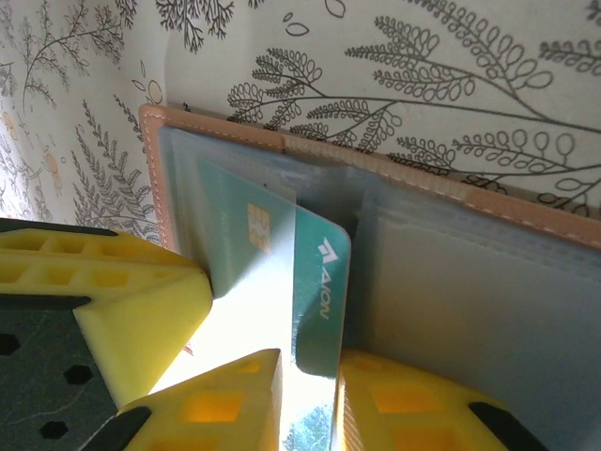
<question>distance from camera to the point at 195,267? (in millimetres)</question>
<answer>117 mm</answer>
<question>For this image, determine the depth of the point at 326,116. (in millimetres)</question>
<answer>81 mm</answer>
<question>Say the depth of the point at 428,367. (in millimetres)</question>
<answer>80 mm</answer>
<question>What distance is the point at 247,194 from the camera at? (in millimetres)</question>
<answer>93 mm</answer>
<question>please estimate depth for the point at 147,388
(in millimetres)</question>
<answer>100 mm</answer>
